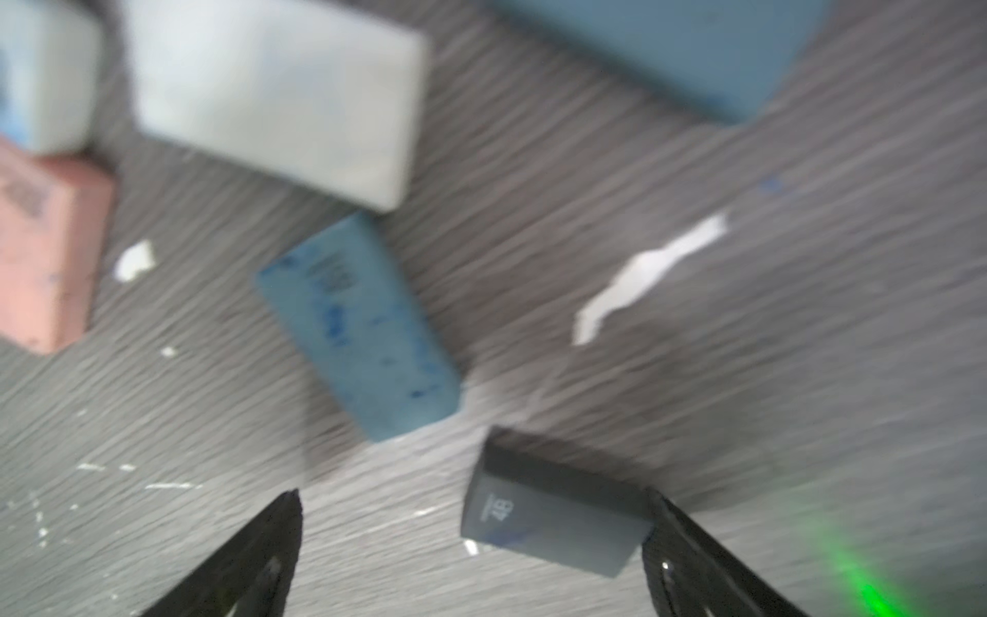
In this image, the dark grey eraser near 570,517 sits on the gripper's right.
